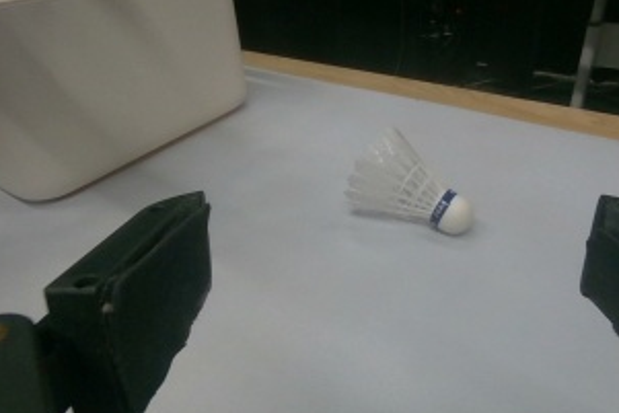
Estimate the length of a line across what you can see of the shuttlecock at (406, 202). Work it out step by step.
Physical span ≈ 7.1 cm
Endpoints: (361, 157), (436, 231)
Apparent span = √((436 − 361)² + (231 − 157)²) = 105 px
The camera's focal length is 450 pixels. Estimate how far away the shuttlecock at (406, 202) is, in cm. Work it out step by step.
Depth = focal length × physical span ÷ apparent span = 450 × 7.1 ÷ 105 = 30.4 cm
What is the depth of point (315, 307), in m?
0.252
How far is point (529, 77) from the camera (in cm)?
180.6
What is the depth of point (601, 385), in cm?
20.3
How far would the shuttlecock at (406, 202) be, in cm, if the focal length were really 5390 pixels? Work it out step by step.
Depth = focal length × physical span ÷ apparent span = 5390 × 7.1 ÷ 105 = 364.5 cm
